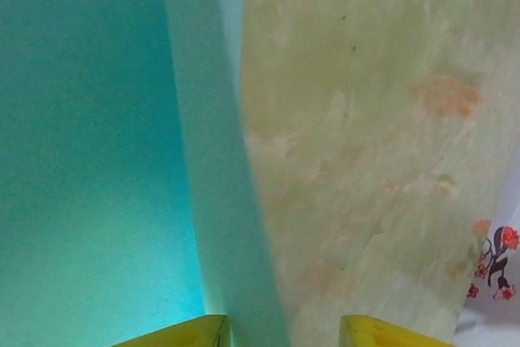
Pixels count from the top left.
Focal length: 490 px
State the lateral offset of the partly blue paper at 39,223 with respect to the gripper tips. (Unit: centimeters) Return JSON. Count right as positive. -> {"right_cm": -5.2}
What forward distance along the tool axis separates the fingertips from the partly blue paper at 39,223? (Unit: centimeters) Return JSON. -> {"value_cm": 1.4}
